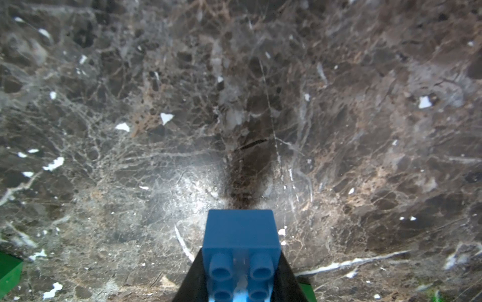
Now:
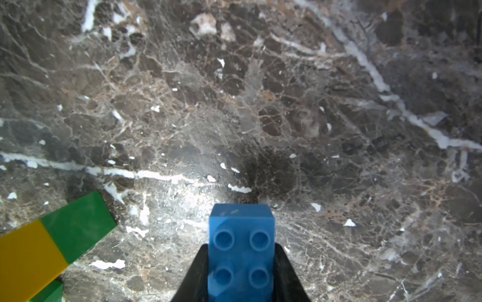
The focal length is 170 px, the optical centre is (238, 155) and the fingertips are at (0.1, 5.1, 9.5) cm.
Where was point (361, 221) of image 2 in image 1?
[174, 106]
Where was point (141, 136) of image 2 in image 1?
out of view
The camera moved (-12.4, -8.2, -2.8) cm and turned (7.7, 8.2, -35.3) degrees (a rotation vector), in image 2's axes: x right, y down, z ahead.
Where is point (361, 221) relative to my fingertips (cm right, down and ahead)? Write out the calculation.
Match in image 1: (174, 106)
Lens distortion: small
Without the rotation = (174, 106) rotated by (-7.7, -8.2, 35.3) degrees = (184, 92)
Shift in x = 184 - 361 = -177 px
Pixels from centre = 184 - 238 = -54 px
Depth = (focal length * move right - pixels from centre * move ahead) / shift = (170 * (-12.4) - (-54) * (-2.8)) / (-177) = (-2108 - 151.2) / (-177) = -2259.2 / (-177) = 12.8 cm
Right of the camera ≈ 9.3 cm
Down from the camera ≈ 4.7 cm
From the fingertips = (right, down, depth) - fingertips = (9.3, 4.7, 12.8) - (0.1, 5.1, 9.5) = (9.2, -0.4, 3.3) cm
Between the fingers? no
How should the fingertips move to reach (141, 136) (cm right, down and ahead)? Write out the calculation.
Match in image 1: out of view, so can't triangulate
Estimated depth ≈ 12.3 cm
Right of the camera = (x - centre x) * depth / focal length = (141 - 238) * 12.3 / 170 = -7.0 cm
Down from the camera = (y - centre y) * depth / focal length = (136 - 155) * 12.3 / 170 = -1.4 cm
From the fingertips = (right, down, depth) - fingertips = (-7.0, -1.4, 12.3) - (0.1, 5.1, 9.5) = (-7.1, -6.5, 2.8) cm
Between the fingers? no
